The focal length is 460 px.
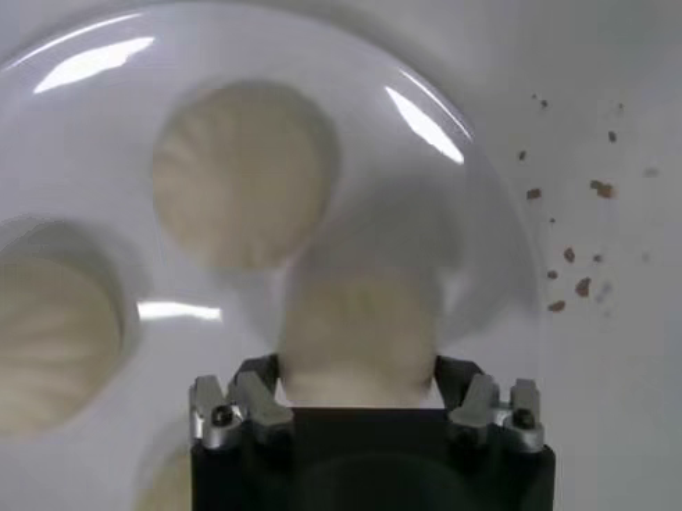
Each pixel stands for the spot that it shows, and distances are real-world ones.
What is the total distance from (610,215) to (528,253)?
55mm

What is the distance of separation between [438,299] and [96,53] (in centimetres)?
20.7

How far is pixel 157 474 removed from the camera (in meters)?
0.24

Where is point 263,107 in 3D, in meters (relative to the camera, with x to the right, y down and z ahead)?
(-0.038, -0.072, 0.221)

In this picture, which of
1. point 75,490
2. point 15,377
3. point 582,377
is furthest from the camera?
point 582,377

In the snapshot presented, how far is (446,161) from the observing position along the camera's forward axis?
0.781ft

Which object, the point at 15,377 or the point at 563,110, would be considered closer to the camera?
the point at 15,377

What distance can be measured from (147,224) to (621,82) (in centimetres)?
26.9

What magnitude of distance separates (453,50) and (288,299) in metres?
0.16

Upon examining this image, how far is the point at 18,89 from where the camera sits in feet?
0.68

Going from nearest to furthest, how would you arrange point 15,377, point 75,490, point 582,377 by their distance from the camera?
point 15,377 → point 75,490 → point 582,377

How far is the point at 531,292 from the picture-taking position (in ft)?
0.82

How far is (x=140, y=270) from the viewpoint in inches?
9.04

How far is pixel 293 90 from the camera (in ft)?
0.74

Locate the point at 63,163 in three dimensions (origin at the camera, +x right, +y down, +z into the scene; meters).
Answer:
(-0.135, -0.045, 0.218)

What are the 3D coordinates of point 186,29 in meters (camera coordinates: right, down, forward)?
(-0.073, -0.107, 0.214)

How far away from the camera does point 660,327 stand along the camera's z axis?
0.27m

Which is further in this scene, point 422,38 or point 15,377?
point 422,38

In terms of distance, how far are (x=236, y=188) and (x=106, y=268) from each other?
7.9 cm

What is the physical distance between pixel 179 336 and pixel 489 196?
0.18 meters

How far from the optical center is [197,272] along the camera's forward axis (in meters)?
0.23

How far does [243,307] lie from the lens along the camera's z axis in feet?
0.78
